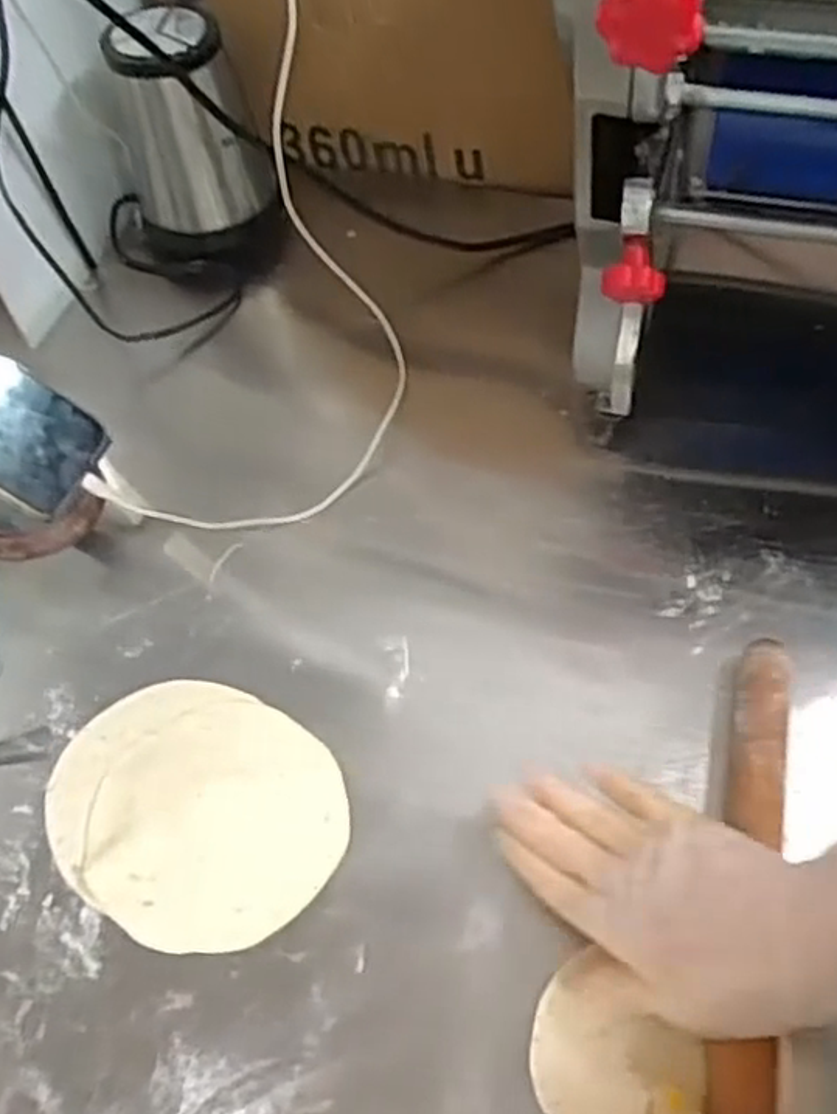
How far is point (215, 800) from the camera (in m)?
0.541
